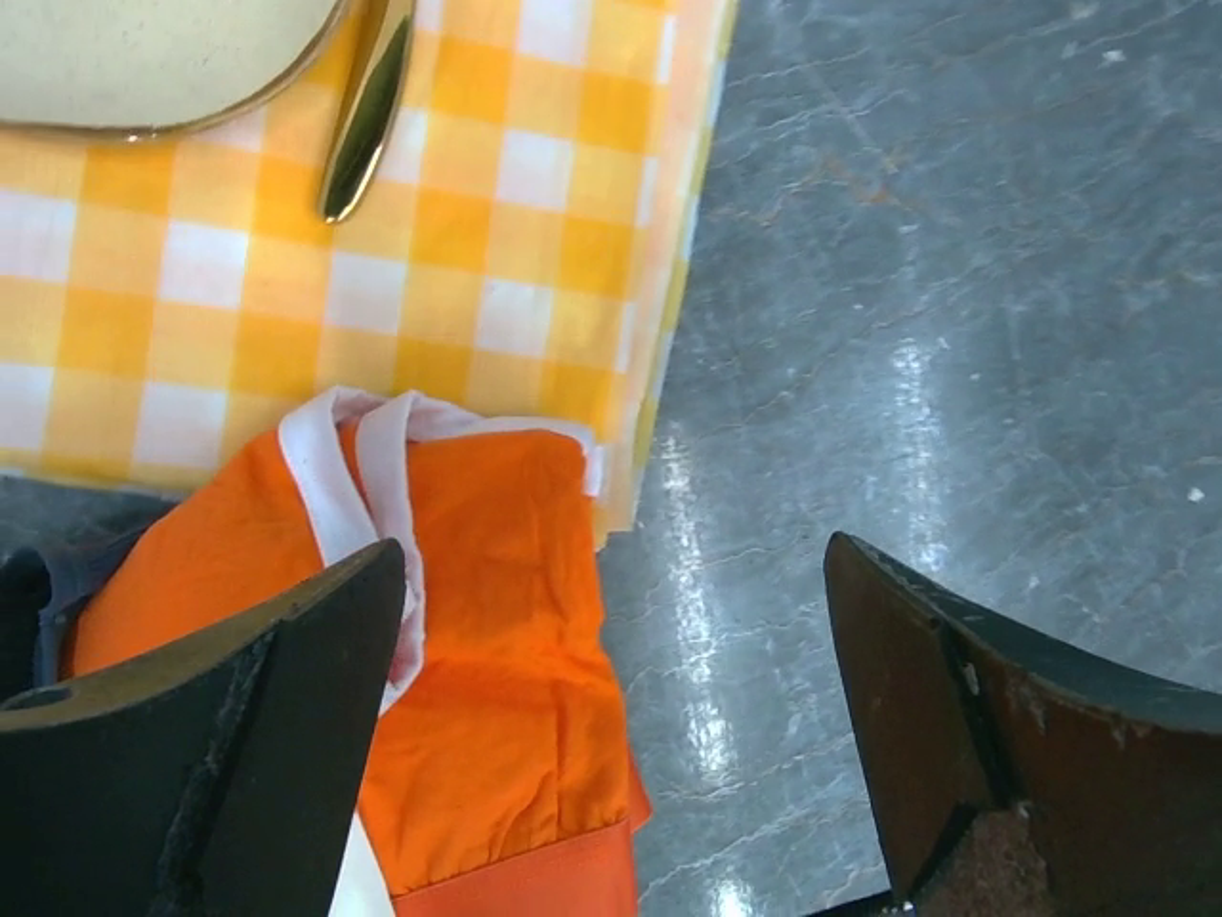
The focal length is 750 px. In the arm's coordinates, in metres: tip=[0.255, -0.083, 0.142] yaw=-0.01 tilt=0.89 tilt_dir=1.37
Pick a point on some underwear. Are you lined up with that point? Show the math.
Underwear: pixel (485, 650)
Spot straight below the gripper: (556, 520)
Error right in the picture ~ -0.021 m
Error up in the picture ~ -0.040 m
Picture right, in the arm's axes = (cos(yaw), sin(yaw)) = (cos(-0.01), sin(-0.01)) = (1.000, -0.010)
Picture up, in the arm's axes = (-sin(yaw), cos(yaw)) = (0.010, 1.000)
Move = error right * picture right + error up * picture up = -0.021 * (1.000, -0.010) + (-0.040) * (0.010, 1.000) = (-0.021, -0.040) m
Target = tip + move = (0.255, -0.083) + (-0.021, -0.040) = (0.234, -0.123) m
Distance to move = sqrt((-0.021)**2 + (-0.040)**2) = 0.045 m
Lined up (within 0.02 m)? 0.045 >= 0.02, so no
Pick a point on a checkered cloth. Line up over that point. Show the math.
Checkered cloth: pixel (478, 232)
Spot straight below the gripper: (556, 520)
Error right in the picture ~ -0.021 m
Error up in the picture ~ 0.097 m
Picture right, in the arm's axes = (cos(yaw), sin(yaw)) = (cos(-0.01), sin(-0.01)) = (1.000, -0.010)
Picture up, in the arm's axes = (-sin(yaw), cos(yaw)) = (0.010, 1.000)
Move = error right * picture right + error up * picture up = -0.021 * (1.000, -0.010) + 0.097 * (0.010, 1.000) = (-0.020, 0.097) m
Target = tip + move = (0.255, -0.083) + (-0.020, 0.097) = (0.235, 0.014) m
Distance to move = sqrt((-0.020)**2 + 0.097**2) = 0.099 m
Lined up before moving (within 0.02 m)? 0.099 >= 0.02, so no
